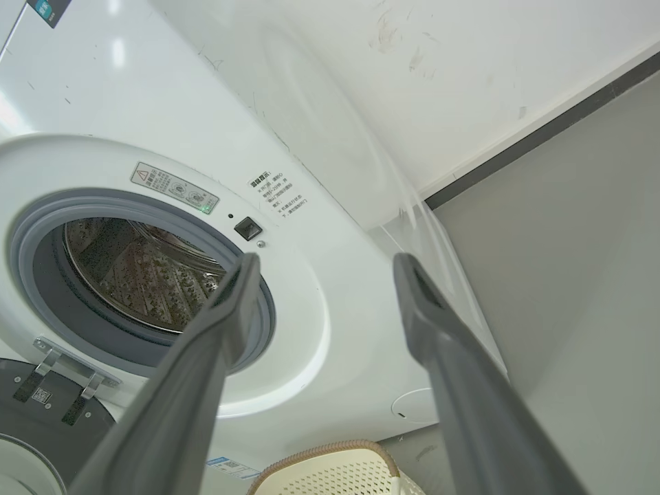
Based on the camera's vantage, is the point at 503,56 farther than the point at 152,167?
Yes

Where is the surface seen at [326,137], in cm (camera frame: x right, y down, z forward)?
(-0.4, -13.4, 40.9)

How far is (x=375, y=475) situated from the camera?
513 mm

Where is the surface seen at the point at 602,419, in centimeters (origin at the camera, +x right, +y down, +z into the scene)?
(36.0, 22.8, 44.2)

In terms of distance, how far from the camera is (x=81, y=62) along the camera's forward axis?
9.61 inches

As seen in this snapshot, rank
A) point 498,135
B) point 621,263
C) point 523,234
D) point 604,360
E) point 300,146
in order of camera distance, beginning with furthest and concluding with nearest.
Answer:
point 498,135
point 523,234
point 621,263
point 604,360
point 300,146

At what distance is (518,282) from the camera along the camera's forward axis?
0.666 m

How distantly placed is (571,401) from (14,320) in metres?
0.810

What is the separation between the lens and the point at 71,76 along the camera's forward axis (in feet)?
0.821

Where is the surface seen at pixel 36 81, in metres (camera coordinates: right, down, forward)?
(-0.234, -0.132, 0.253)

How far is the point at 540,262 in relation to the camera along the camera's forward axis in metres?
0.660

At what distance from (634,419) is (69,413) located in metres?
0.776

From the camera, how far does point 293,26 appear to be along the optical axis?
0.746 meters

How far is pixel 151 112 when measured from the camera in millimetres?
265

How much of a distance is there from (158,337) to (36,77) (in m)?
0.445

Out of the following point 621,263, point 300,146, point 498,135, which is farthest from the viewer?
point 498,135

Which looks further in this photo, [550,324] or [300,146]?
[550,324]

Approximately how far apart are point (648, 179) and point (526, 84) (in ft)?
1.095

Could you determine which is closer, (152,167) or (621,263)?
(152,167)

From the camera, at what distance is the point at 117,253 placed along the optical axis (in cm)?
70.0

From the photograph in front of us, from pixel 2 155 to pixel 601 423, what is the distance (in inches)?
29.77

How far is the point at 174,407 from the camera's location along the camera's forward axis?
62mm

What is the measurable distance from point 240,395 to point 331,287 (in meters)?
0.309
